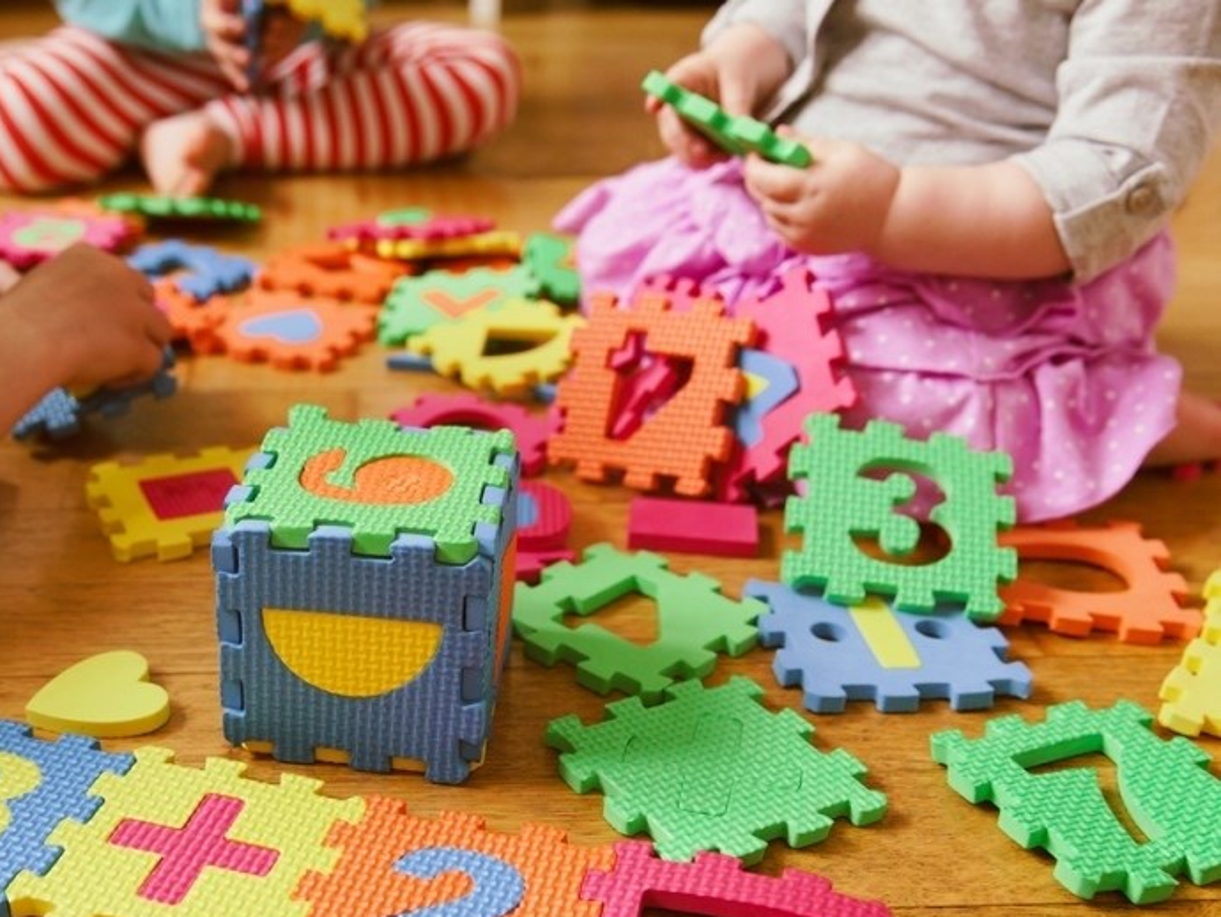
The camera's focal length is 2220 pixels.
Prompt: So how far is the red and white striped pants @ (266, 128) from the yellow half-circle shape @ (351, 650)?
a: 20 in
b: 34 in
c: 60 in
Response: b

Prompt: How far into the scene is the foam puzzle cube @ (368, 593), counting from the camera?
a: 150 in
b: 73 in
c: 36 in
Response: c

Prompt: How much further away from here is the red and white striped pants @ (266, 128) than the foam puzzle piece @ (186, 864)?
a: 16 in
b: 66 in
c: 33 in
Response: c

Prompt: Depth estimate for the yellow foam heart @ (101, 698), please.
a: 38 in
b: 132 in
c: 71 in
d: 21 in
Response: a

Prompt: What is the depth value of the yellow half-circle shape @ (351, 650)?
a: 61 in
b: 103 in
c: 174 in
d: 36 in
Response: d

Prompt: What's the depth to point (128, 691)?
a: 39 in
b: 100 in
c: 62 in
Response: a

